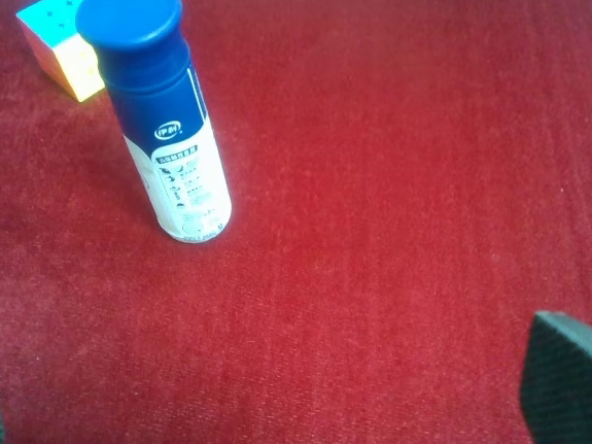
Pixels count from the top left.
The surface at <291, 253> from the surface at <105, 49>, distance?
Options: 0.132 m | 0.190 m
0.190 m
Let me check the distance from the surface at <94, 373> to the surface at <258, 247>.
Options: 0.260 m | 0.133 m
0.133 m
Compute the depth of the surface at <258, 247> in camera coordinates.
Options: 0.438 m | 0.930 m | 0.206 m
0.438 m
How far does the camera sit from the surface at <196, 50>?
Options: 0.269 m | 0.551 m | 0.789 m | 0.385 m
0.551 m
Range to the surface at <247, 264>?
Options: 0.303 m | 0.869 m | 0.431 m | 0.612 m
0.431 m
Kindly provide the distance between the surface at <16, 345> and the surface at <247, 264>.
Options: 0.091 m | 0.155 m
0.155 m
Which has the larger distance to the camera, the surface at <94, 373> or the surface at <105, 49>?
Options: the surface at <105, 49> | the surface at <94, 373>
the surface at <94, 373>
